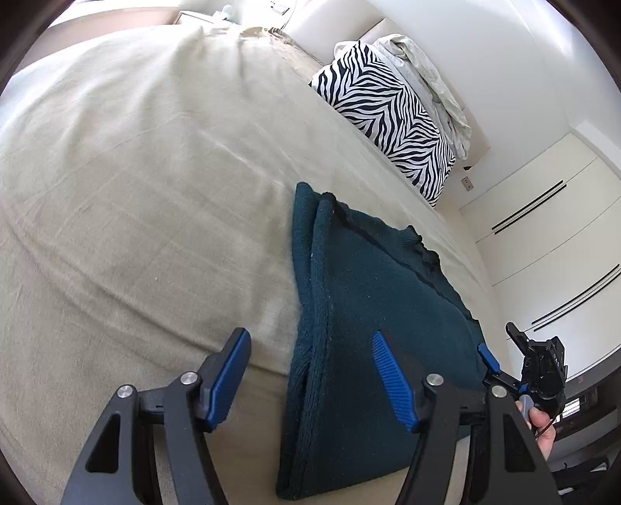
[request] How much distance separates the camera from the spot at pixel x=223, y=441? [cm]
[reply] Looks like 8.5 centimetres.
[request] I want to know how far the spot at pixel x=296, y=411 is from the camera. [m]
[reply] 0.116 metres or so.
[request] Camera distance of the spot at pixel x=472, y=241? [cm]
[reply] 112.7 centimetres or so.
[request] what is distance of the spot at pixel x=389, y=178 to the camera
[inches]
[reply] Roughly 19.3 inches from the viewpoint.
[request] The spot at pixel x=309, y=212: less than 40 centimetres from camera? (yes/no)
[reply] yes
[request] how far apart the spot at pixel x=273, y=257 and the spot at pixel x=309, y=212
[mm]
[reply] I'd say 60 millimetres.
